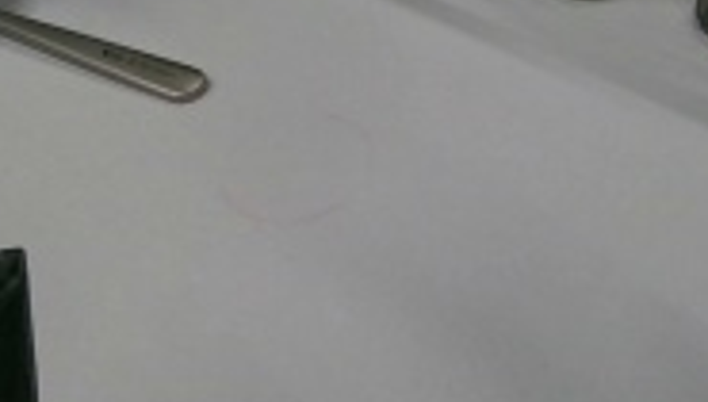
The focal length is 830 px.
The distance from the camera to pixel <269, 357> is 17 centimetres.
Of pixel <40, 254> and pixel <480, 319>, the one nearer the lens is pixel <480, 319>.
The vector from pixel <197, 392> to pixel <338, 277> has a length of 4 centimetres.
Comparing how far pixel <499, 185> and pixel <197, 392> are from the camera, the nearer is pixel <197, 392>.
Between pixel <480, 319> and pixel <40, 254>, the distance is 11 centimetres.
